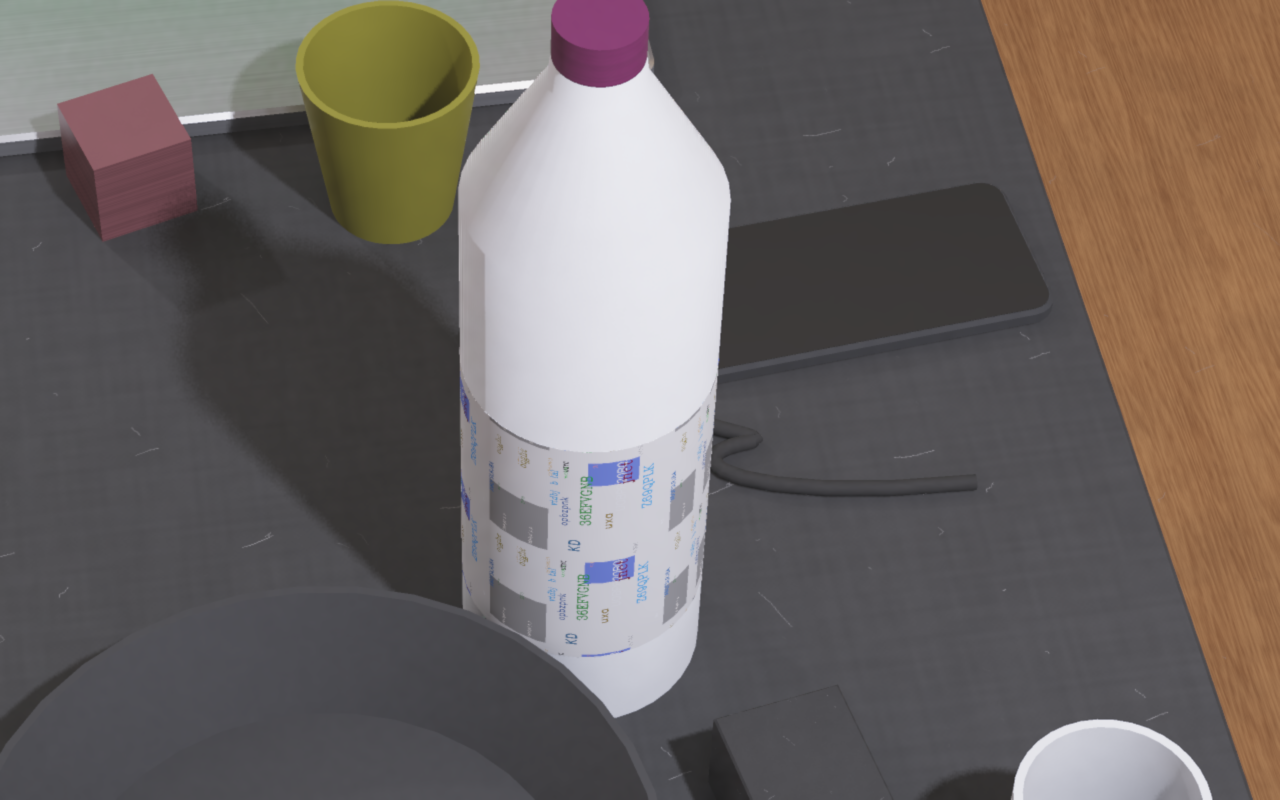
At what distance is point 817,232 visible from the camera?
1.40m

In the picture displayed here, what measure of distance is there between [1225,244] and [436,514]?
106.4 centimetres

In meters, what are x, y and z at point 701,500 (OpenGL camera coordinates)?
(0.022, -0.035, -1.195)

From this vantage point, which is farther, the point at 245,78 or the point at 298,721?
the point at 245,78

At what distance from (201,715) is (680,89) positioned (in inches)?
15.10

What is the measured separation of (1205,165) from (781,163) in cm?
92.3

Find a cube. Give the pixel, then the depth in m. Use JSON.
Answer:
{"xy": [127, 157], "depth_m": 1.371}

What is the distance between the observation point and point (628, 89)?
3.440 ft

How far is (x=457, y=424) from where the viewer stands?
1.34m

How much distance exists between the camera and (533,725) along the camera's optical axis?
1219mm

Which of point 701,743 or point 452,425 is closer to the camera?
point 701,743

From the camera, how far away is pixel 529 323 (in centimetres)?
109.1

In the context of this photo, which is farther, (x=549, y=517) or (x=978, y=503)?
(x=978, y=503)

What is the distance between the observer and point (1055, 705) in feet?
4.14

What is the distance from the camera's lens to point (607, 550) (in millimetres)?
1173

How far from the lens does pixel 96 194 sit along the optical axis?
1.38 m

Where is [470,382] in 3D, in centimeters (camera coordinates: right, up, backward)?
(-5.7, 0.6, -114.4)

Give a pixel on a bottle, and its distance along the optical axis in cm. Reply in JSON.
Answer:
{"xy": [591, 360], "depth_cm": 109.7}
